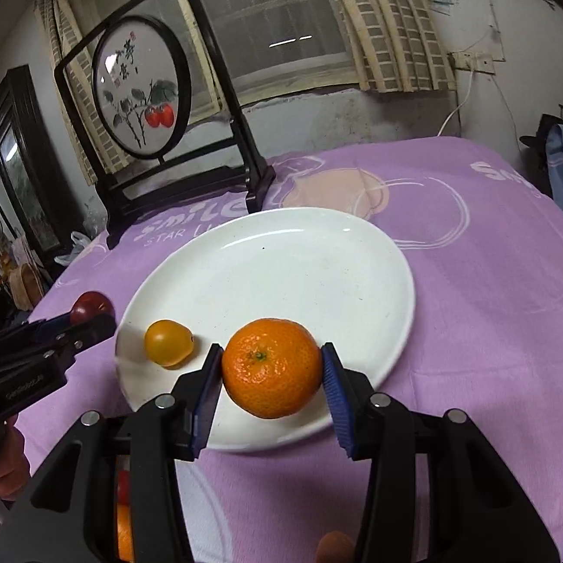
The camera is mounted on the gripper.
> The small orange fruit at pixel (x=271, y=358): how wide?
1.6 inches.
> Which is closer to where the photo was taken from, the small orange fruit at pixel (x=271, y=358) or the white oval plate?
The small orange fruit.
